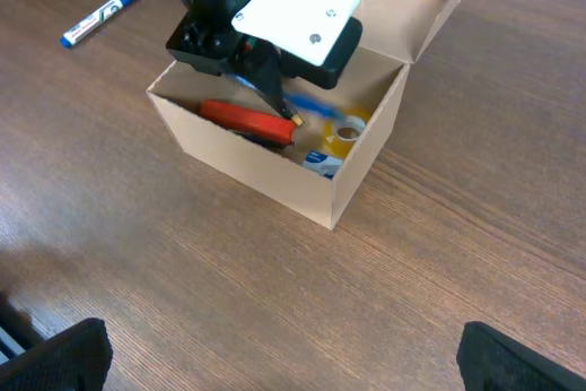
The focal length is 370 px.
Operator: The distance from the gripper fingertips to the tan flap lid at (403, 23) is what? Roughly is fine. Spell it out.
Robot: thirty-four centimetres
